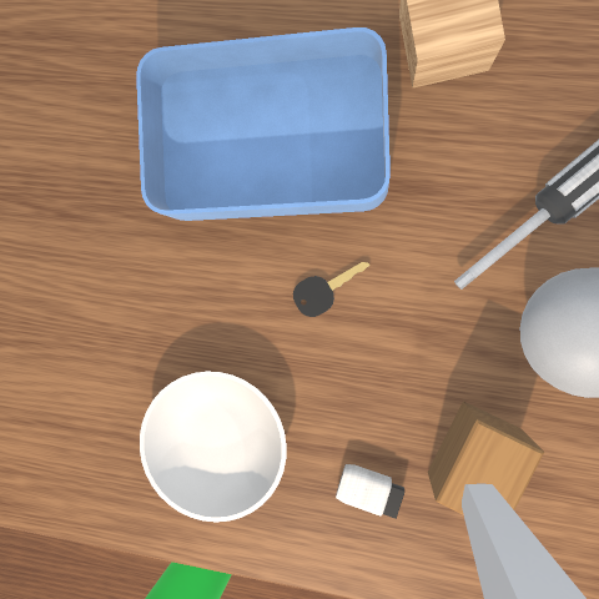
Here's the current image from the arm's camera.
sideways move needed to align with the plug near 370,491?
Maybe 6.9 centimetres right.
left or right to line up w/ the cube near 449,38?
Going by the photo, right.
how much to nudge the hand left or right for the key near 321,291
Around 4.0 centimetres right.
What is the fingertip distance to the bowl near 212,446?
The fingertips are 27.8 centimetres from the bowl near 212,446.
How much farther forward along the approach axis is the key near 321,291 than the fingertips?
24.1 centimetres in the pointing direction.
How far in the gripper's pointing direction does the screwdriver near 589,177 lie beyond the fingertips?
Around 23.5 centimetres forward.
